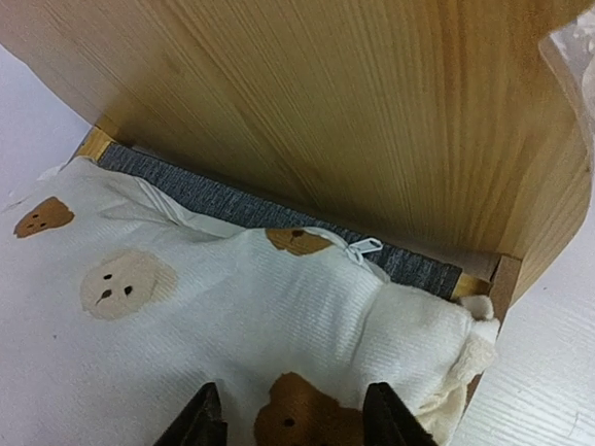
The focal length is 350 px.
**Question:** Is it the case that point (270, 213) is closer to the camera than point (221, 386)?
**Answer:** No

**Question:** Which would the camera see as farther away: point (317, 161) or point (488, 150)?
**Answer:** point (317, 161)

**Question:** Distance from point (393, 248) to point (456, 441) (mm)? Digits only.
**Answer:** 134

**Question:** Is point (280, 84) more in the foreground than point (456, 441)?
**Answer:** Yes

